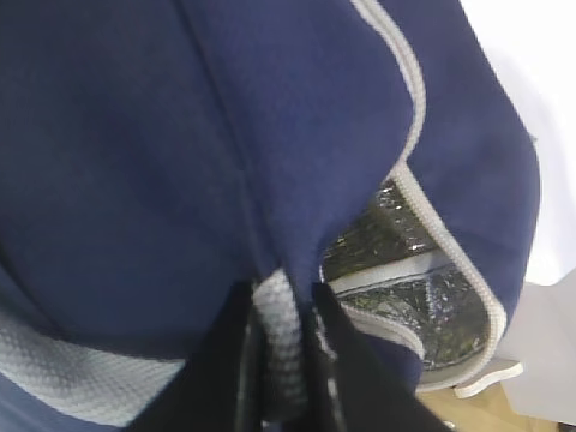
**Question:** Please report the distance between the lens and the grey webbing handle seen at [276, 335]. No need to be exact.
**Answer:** 99 millimetres

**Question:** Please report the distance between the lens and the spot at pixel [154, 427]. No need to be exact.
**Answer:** 72 millimetres

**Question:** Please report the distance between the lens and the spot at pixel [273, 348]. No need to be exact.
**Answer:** 99 millimetres

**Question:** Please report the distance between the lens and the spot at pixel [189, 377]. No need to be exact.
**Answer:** 85 millimetres

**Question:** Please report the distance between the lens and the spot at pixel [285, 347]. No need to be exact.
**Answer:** 100 millimetres

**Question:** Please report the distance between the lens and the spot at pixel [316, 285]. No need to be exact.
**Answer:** 106 millimetres

